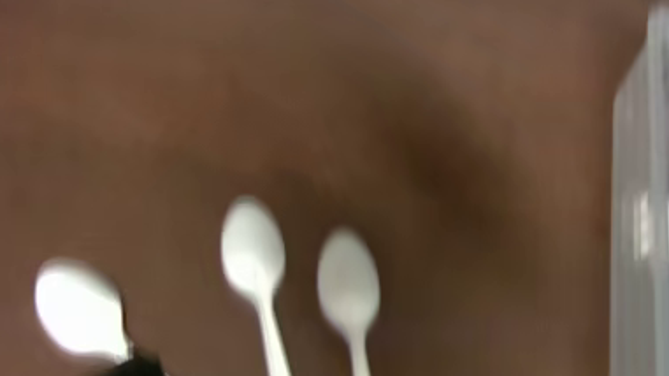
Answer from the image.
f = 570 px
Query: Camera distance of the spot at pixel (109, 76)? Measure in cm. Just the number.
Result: 43.6
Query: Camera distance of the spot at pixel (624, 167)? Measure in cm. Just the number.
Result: 36.7
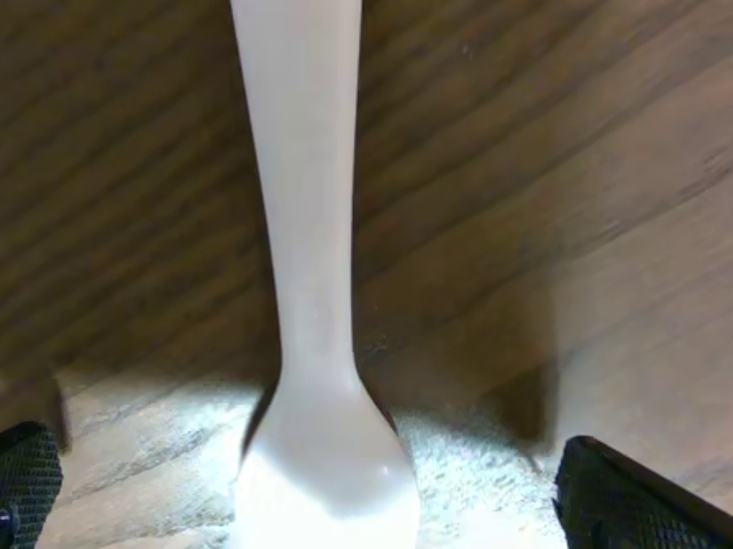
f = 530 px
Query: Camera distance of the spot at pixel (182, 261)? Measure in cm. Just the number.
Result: 8.9
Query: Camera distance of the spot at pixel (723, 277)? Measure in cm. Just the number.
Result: 10.1
